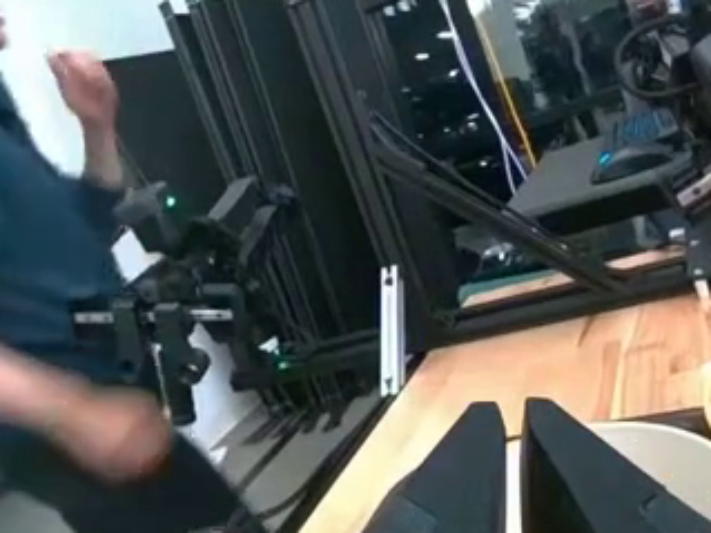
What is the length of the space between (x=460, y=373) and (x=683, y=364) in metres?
0.231

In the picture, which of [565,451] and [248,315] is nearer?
[565,451]

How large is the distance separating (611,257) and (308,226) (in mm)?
2189

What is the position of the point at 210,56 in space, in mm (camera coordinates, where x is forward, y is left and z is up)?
(2894, 543, 798)

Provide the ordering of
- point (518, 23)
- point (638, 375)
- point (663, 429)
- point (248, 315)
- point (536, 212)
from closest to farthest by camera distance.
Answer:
point (663, 429) < point (638, 375) < point (248, 315) < point (536, 212) < point (518, 23)

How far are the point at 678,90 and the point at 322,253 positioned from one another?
2507mm

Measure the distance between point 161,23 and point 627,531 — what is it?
3.369 m

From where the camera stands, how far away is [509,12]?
142.91 inches

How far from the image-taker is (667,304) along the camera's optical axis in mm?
695

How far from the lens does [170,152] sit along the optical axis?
3.179 metres

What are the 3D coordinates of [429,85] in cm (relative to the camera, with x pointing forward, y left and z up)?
(371.2, -38.3, 91.3)

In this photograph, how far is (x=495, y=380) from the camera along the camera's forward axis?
0.681 m

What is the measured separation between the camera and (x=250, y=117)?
9.575 feet

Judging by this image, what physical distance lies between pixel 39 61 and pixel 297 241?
1.229m

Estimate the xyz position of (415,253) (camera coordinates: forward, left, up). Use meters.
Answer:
(0.813, -0.069, 0.014)

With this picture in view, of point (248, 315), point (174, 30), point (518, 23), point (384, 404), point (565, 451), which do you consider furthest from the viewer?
point (518, 23)

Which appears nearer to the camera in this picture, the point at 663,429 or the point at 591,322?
the point at 663,429

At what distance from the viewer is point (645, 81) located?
59.7 centimetres

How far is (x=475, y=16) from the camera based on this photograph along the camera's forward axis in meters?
3.646

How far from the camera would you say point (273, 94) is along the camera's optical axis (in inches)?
114.78

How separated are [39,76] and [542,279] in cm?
273.4

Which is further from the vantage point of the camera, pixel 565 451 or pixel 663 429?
pixel 663 429

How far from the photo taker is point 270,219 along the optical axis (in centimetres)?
91.9
